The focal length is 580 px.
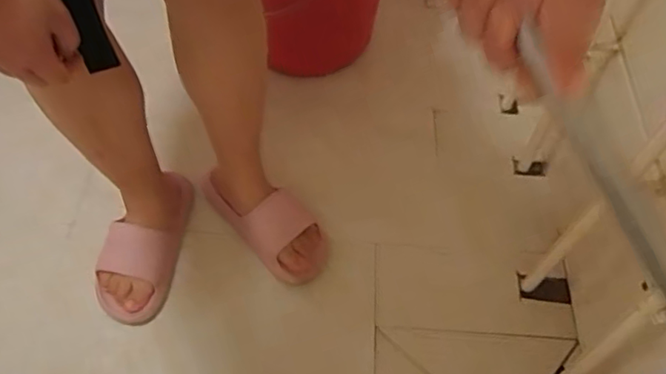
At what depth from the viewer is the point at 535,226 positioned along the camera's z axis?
0.96m

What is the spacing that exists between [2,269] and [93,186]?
196 mm

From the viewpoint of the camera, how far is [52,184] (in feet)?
3.22

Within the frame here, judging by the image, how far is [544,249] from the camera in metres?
0.93

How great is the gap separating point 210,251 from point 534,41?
26.39 inches

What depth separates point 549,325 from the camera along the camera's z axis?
83.5cm

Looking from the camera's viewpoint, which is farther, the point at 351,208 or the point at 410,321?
the point at 351,208

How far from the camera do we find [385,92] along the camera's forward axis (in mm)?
1176

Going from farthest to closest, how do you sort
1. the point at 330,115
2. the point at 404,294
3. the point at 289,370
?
the point at 330,115 → the point at 404,294 → the point at 289,370

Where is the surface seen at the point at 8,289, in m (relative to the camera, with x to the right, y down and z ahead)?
(-0.506, 0.160, 0.881)

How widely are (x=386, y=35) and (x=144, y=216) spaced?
0.70 metres

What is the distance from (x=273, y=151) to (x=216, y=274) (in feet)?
0.92

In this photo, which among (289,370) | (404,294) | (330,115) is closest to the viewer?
(289,370)

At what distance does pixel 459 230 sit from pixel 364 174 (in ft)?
0.66

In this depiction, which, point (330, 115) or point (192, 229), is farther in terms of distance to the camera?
point (330, 115)

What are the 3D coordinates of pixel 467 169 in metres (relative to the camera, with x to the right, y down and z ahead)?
(0.242, -0.030, 1.051)

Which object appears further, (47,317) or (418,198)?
(418,198)

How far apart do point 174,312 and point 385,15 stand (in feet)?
2.63

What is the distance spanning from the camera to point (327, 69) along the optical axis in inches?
42.14

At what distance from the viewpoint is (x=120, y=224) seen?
85.8cm

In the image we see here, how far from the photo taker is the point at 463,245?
3.112 feet

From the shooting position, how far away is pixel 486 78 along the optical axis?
114.5 cm

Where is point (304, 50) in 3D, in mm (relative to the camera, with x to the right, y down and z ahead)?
(-44, -211, 912)
